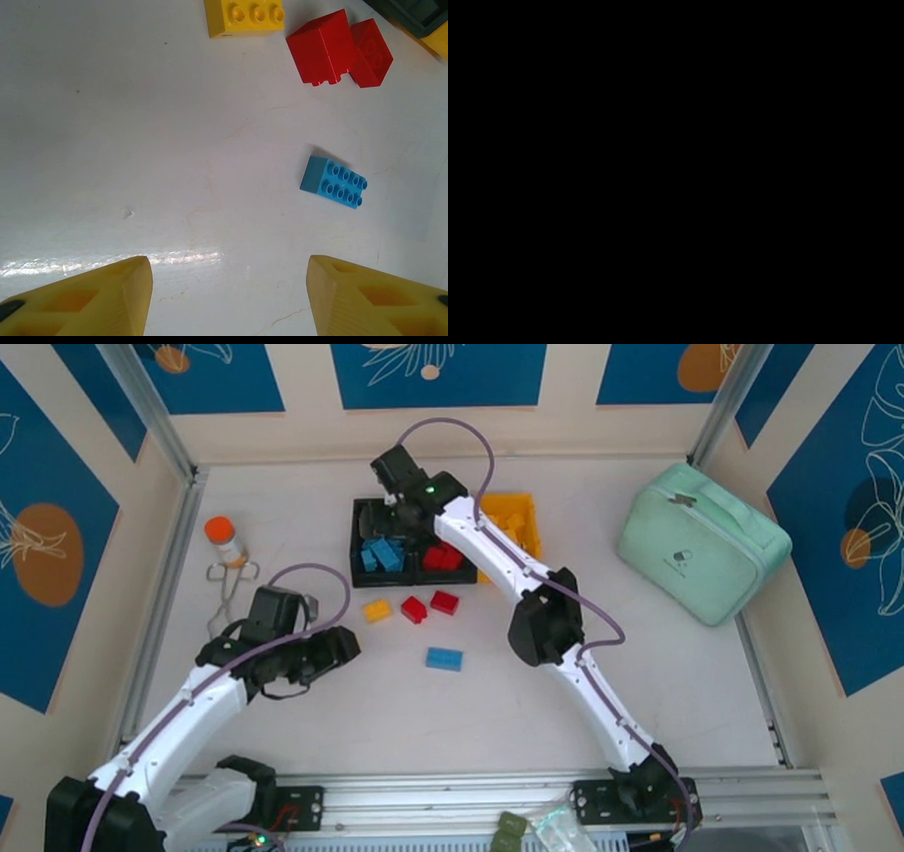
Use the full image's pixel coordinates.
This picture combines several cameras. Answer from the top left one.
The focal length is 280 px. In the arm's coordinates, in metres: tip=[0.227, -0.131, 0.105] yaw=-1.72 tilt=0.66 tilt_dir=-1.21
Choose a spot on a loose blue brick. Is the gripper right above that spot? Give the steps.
Loose blue brick: at (334, 182)
Where the gripper would land: (144, 207)
Offset right in the image: about 0.158 m
Offset up in the image: about -0.001 m
Image right, in the arm's axes = (cos(yaw), sin(yaw)) = (cos(-1.72), sin(-1.72)) = (-0.149, -0.989)
Image up, in the arm's axes = (-sin(yaw), cos(yaw)) = (0.989, -0.149)
Move = offset right * image right + offset up * image up = 0.158 * (-0.149, -0.989) + (-0.001) * (0.989, -0.149) = (-0.025, -0.156) m
New position = tip + move = (0.227, -0.131) + (-0.025, -0.156) = (0.202, -0.287) m
Distance to move = sqrt((-0.025)^2 + (-0.156)^2) = 0.158 m
Lined up (within 0.02 m)? 0.158 >= 0.02, so no
